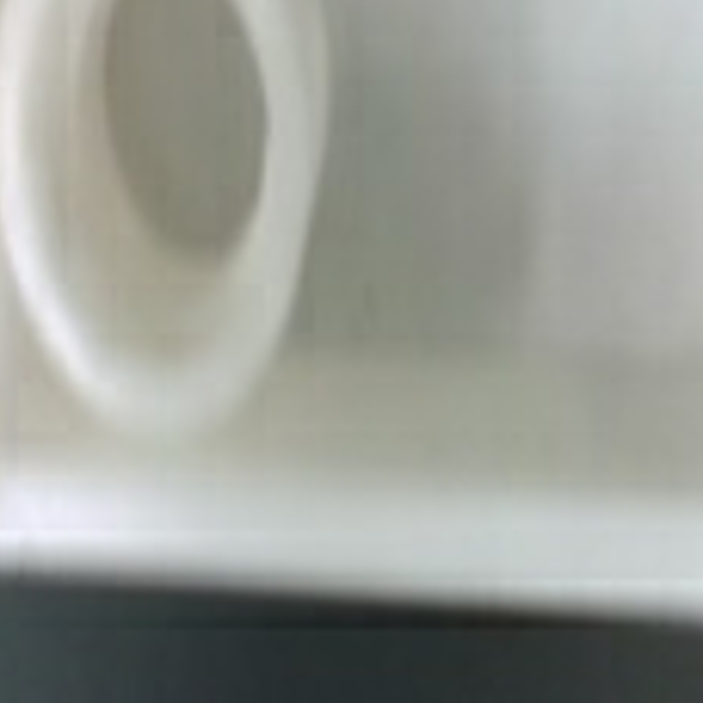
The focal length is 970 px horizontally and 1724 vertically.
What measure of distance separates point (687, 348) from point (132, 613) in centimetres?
8.0

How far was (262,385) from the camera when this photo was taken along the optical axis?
0.387 feet

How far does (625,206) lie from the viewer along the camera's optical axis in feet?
0.406

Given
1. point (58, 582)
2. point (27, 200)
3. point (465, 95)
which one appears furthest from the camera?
point (58, 582)

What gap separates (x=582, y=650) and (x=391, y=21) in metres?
0.058

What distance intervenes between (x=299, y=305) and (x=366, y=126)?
0.016m

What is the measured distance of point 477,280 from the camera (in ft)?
0.413

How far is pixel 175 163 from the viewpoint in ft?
0.402

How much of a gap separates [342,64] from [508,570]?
1.67 inches

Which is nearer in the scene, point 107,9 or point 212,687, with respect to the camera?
point 107,9

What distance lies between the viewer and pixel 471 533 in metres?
0.103

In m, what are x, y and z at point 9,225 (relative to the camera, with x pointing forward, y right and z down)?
(0.100, -0.035, -0.007)

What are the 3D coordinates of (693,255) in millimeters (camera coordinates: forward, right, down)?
(124, 43, -7)

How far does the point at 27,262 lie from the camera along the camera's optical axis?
100 millimetres

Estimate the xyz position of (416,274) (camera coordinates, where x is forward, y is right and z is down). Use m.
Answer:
(0.126, 0.008, -0.006)

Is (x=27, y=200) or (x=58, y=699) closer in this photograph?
(x=27, y=200)

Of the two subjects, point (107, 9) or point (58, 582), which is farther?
point (58, 582)

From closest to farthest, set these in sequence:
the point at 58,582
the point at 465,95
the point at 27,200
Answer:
the point at 27,200 → the point at 465,95 → the point at 58,582

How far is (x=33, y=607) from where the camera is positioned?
0.144 m

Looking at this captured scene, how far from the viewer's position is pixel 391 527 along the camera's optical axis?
103mm

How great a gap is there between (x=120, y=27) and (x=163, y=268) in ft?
0.059

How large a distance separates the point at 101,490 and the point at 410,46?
0.049 m

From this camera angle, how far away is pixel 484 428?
113 millimetres
